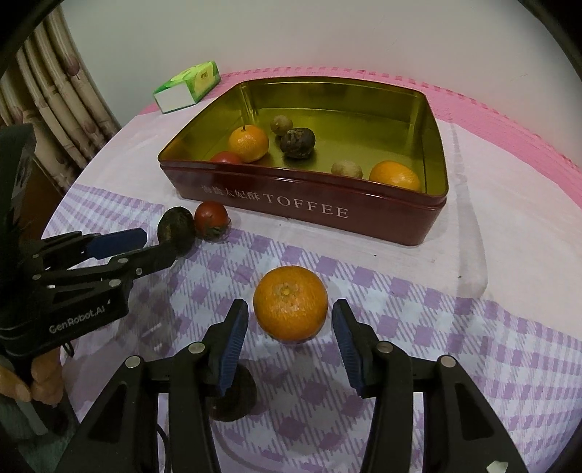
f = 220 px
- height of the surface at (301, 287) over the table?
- 30 millimeters.
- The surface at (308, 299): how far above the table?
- 29 millimeters.
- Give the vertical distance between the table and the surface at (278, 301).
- 30 millimeters.
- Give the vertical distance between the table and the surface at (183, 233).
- 21 millimeters.
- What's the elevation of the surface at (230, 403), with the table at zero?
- 26 millimeters.
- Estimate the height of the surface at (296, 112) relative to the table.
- 0 millimeters.
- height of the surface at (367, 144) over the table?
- 0 millimeters.
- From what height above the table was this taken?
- 139 millimeters.
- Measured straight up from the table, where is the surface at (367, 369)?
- 55 millimeters.
